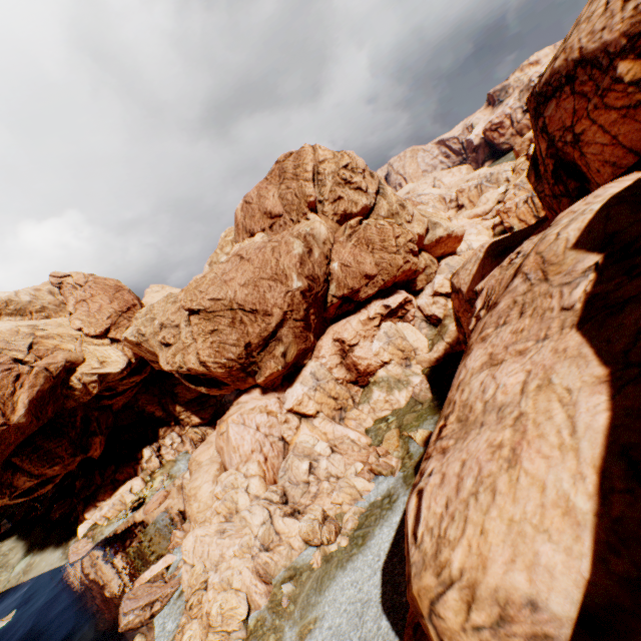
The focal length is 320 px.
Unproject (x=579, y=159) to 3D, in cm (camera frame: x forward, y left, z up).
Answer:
(1259, -1017, 632)

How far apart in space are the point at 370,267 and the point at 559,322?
34.9 m

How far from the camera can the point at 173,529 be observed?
40781 mm

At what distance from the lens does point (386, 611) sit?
17719 mm

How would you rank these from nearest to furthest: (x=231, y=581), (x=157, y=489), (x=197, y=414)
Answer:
(x=231, y=581) → (x=157, y=489) → (x=197, y=414)

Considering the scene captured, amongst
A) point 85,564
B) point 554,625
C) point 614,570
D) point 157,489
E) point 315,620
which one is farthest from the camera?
point 157,489

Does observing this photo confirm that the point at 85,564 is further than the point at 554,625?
Yes

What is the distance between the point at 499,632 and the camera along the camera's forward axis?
5207 mm

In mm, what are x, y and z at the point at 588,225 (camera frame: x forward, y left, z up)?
(8500, -7105, 2510)

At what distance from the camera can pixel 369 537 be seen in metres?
23.6

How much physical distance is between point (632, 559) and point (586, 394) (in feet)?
8.27

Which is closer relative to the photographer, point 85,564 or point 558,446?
point 558,446

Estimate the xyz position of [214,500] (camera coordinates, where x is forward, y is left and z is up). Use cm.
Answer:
(2947, 972, -1653)

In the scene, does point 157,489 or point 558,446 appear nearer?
point 558,446

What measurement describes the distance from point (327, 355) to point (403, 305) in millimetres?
13823

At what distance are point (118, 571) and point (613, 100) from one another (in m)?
56.6

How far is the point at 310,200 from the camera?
141 feet

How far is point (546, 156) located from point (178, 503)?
56.6 m

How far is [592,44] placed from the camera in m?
10.7

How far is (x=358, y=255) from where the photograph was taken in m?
41.7

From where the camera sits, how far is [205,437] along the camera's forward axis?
221 feet

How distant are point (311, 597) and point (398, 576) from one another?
669cm

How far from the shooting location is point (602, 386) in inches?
226
